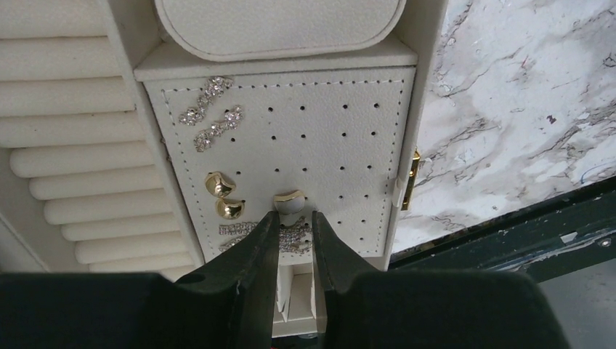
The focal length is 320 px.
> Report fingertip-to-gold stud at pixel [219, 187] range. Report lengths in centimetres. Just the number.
3.8
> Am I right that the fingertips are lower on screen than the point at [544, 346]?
no
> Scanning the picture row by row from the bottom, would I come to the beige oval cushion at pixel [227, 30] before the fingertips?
no
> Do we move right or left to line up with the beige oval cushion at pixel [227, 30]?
left
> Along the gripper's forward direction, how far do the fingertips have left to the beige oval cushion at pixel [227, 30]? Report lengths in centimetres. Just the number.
1.1
